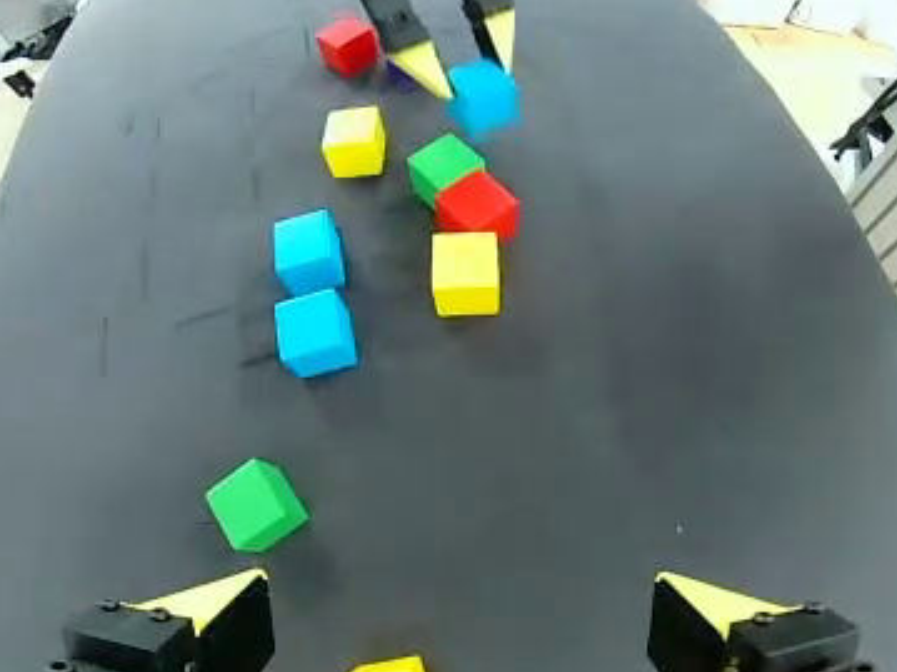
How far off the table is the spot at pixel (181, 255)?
around 0 mm
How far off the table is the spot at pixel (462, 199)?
around 30 mm
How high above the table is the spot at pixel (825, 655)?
around 173 mm
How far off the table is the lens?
around 240 mm
